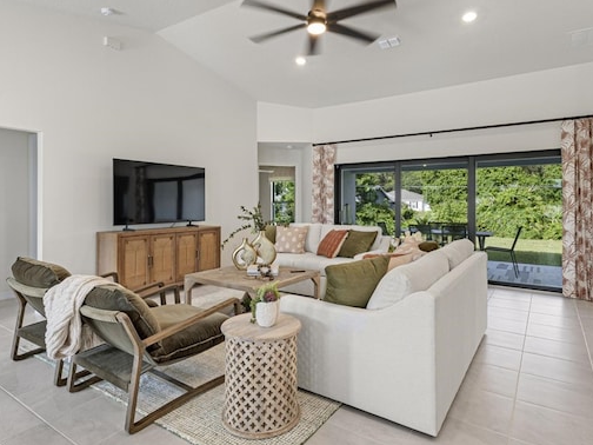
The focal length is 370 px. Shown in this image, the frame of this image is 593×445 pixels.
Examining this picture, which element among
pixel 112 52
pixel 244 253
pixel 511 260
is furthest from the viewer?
pixel 511 260

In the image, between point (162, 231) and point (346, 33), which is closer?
point (346, 33)

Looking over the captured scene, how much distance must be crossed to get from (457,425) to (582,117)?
4.63 meters

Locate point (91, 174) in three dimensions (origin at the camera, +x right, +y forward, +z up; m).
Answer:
(-2.53, 4.53, 0.59)

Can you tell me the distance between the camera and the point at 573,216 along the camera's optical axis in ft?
15.8

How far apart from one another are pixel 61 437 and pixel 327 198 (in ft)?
18.1

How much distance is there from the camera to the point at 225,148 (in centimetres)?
621

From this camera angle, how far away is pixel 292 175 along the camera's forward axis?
8.02 metres

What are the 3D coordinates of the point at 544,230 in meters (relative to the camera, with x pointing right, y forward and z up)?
(3.52, 5.21, -0.10)

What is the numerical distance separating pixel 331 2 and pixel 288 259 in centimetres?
320

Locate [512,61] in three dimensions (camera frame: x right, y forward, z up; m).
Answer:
(2.86, 4.79, 2.13)

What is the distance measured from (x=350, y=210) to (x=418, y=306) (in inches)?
204

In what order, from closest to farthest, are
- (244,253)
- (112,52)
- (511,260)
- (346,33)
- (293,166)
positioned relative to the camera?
(346,33) → (244,253) → (112,52) → (511,260) → (293,166)

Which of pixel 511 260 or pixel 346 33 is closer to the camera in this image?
pixel 346 33

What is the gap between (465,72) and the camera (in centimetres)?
517

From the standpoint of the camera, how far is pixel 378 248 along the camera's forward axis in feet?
17.1

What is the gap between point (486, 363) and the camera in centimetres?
290

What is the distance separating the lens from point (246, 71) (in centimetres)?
570

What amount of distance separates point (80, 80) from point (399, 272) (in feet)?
14.4

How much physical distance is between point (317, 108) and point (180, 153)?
9.42 feet

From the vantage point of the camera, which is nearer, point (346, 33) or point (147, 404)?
point (147, 404)

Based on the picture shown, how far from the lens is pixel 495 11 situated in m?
3.78

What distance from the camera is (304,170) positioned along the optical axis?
7.46m
